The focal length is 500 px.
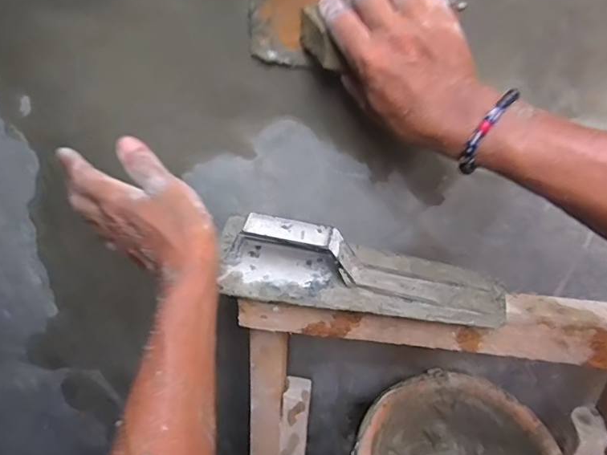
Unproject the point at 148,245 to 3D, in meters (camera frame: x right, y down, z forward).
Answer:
(-0.111, 0.012, 0.357)

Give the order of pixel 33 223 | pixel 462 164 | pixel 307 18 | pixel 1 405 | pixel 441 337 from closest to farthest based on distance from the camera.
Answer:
pixel 462 164 → pixel 307 18 → pixel 441 337 → pixel 33 223 → pixel 1 405

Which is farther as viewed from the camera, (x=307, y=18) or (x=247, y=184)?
(x=247, y=184)

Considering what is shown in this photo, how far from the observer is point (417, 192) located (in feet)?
1.68

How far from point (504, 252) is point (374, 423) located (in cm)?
29.2

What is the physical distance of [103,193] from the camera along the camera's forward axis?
0.36 m

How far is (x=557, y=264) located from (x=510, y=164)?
275 mm

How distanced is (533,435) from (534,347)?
24.5 centimetres

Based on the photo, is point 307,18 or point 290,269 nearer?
point 307,18

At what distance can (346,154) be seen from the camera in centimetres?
48.5

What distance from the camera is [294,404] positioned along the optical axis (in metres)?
0.63

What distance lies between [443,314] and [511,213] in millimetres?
134

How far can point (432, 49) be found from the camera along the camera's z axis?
0.34m

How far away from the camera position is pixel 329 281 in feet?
1.64

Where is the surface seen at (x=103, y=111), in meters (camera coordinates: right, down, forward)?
(-0.198, -0.115, 0.492)

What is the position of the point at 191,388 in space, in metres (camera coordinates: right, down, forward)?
(-0.070, 0.100, 0.314)

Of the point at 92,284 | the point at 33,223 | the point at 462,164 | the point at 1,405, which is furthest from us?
the point at 1,405

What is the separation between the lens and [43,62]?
46.7cm

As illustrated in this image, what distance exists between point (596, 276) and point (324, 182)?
13.09 inches

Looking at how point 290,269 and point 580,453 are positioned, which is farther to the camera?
point 580,453

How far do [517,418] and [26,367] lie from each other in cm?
81.8

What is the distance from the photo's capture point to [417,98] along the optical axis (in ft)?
1.13

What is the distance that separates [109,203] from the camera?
1.184 feet
